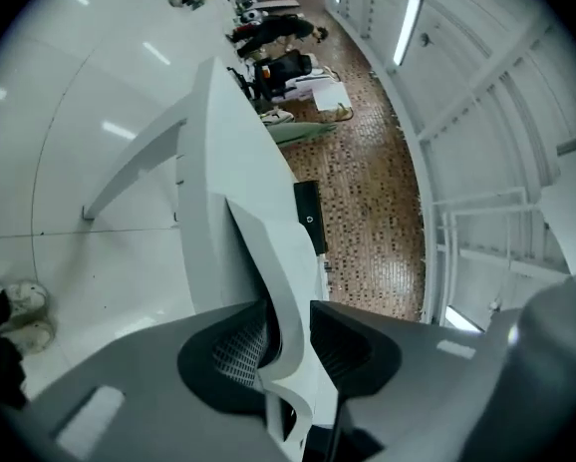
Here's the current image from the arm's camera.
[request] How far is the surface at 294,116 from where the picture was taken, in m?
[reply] About 2.12 meters.
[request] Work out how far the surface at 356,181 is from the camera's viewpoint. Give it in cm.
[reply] Approximately 201 centimeters.
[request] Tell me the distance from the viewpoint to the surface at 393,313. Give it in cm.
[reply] It's about 196 centimeters away.
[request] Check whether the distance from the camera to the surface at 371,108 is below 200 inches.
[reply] Yes
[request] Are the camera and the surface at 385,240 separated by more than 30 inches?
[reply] Yes
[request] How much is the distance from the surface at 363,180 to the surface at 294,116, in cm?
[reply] ~152 centimeters
